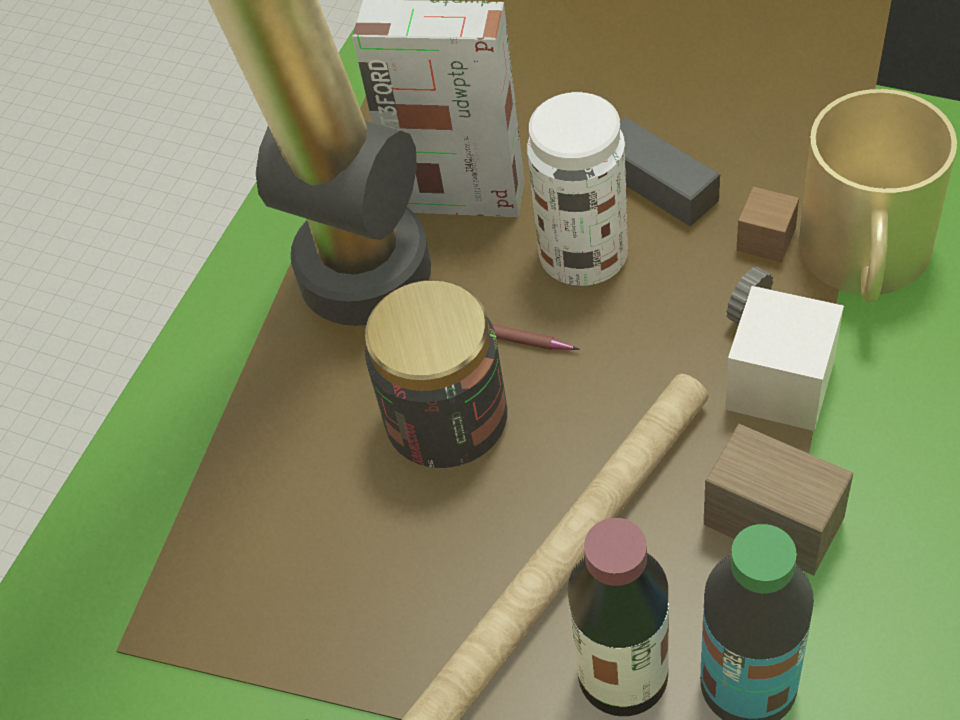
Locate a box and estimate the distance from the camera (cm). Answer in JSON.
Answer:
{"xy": [446, 99], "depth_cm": 93.8}

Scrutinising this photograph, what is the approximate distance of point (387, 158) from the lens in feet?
2.929

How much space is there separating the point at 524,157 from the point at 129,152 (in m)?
1.370

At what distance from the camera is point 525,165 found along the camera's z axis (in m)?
1.052

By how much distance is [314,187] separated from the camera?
89.1 cm

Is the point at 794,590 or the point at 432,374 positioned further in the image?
the point at 432,374

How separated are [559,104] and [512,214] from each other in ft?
0.440

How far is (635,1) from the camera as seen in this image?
3.746ft

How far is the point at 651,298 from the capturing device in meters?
0.970

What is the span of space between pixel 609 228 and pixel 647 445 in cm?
15.1

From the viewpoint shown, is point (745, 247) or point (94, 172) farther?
point (94, 172)

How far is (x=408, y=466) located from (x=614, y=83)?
0.359 m

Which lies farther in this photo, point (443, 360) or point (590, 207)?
point (590, 207)

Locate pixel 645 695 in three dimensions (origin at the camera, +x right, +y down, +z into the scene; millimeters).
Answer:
(90, 182, 786)

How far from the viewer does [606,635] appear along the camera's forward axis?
2.362 ft

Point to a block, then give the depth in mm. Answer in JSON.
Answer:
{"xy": [777, 493], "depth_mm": 813}

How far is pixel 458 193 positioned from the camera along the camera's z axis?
1.012 metres

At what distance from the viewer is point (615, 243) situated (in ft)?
3.128

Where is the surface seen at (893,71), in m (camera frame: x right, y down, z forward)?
(0.365, -0.254, 1.277)
